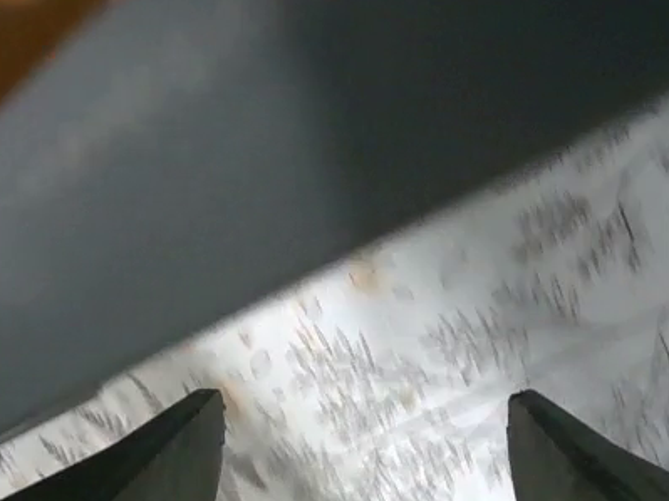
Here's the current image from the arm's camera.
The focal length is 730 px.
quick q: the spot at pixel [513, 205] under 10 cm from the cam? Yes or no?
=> No.
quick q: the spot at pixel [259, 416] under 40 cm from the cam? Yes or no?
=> Yes.
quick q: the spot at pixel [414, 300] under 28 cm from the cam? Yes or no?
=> Yes.
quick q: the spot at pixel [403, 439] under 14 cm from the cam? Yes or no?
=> No.
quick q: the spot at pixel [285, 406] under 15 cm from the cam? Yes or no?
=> No.
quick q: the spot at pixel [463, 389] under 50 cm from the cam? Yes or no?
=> Yes.
